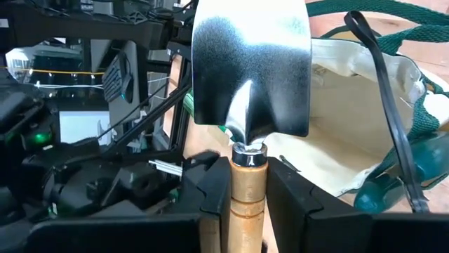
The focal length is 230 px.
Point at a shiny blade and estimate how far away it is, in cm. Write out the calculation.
Position in the image: (251, 55)
Opposite edges: (193, 72), (310, 72)
Size in the image = 310 - 193 = 117 px
Real size ≈ 4.5 cm
Distance from the camera = focal length * real size / size in the image = 230 * 4.5 / 117 = 8.8 cm
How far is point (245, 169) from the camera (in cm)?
9.2
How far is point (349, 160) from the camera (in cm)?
31.0
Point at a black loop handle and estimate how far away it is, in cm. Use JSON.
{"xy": [356, 22], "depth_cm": 14.5}
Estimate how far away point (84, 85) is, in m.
3.35
